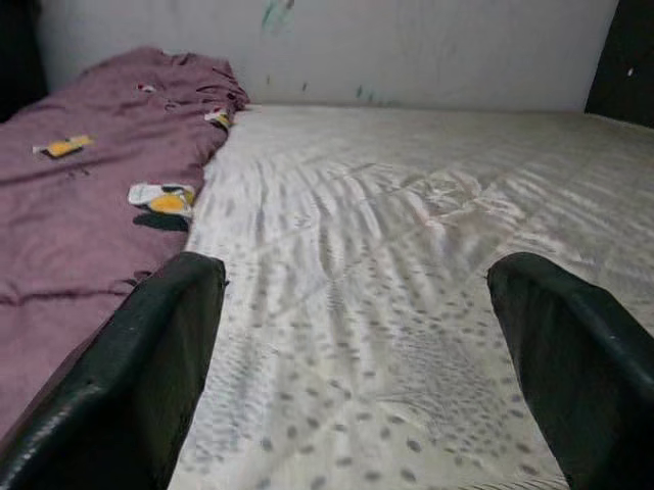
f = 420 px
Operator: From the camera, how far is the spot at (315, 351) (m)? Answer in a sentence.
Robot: The depth of the spot at (315, 351) is 0.290 meters.
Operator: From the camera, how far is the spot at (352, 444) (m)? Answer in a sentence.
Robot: The depth of the spot at (352, 444) is 0.225 meters.
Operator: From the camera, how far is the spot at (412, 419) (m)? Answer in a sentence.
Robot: The depth of the spot at (412, 419) is 0.241 meters.
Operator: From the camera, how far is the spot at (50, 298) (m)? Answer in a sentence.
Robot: The depth of the spot at (50, 298) is 0.279 meters.
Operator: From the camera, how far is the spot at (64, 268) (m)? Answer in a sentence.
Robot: The depth of the spot at (64, 268) is 0.309 meters.
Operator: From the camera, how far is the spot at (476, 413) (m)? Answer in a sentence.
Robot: The depth of the spot at (476, 413) is 0.246 meters.
